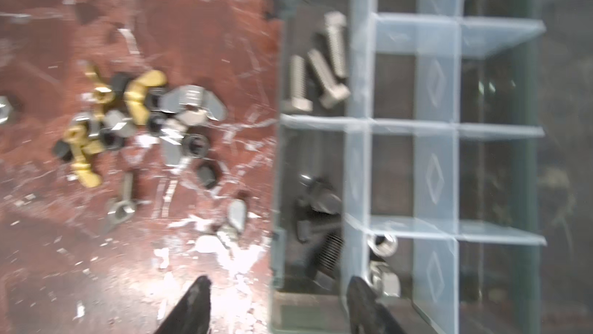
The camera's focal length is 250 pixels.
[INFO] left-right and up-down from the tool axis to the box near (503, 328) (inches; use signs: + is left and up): -7.0, -4.7
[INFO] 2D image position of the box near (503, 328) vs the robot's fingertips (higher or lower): lower
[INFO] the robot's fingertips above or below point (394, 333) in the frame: above
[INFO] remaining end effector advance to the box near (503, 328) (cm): 5.3
